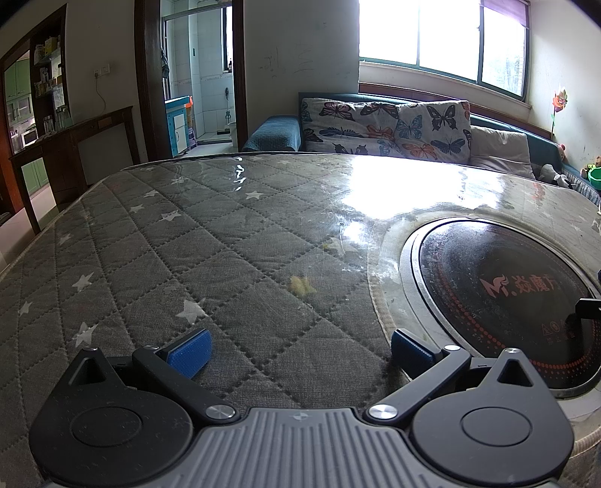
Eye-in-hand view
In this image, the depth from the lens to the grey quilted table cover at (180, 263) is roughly 8 inches.
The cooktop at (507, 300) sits 7 inches from the camera.
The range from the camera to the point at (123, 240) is 10 inches.
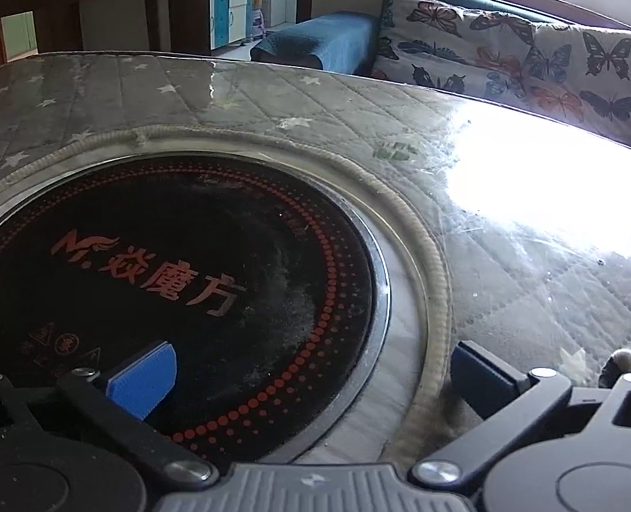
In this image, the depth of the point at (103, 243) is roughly 8 inches.
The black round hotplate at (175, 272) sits 7 inches from the camera.
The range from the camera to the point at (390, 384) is 6 inches.
